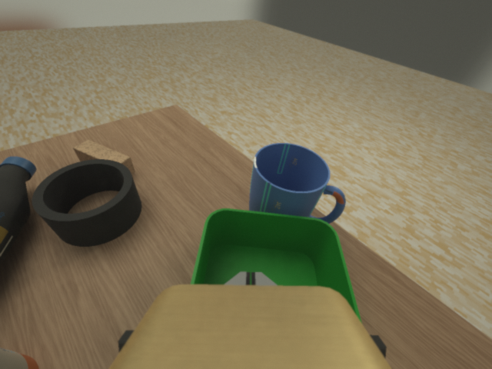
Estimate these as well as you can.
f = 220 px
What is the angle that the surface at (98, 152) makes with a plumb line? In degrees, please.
Approx. 90°
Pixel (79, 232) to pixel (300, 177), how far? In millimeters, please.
Approx. 252 millimetres
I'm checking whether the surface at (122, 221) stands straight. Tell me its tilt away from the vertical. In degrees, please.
Approx. 0°
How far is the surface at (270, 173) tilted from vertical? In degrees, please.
Approx. 3°
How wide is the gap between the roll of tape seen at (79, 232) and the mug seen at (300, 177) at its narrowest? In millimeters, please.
Approx. 135 millimetres
